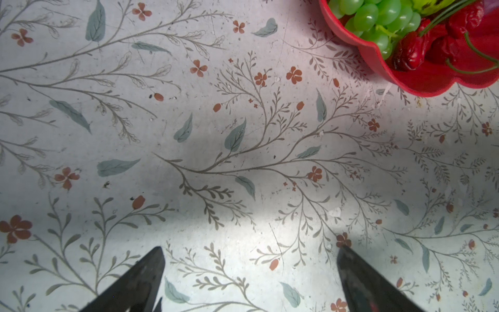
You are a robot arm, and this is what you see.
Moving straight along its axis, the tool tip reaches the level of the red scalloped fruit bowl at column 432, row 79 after 113 millimeters.
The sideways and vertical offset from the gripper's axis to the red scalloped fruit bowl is 173 millimeters to the right and 74 millimeters up.
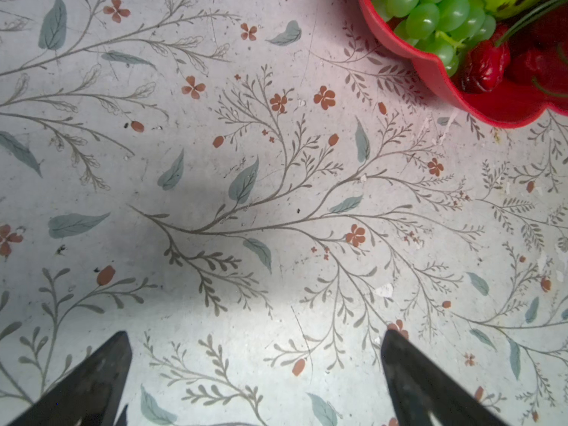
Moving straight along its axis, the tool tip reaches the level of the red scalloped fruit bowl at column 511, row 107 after 115 millimeters.
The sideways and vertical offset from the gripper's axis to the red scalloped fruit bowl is 175 millimeters to the right and 64 millimeters up.
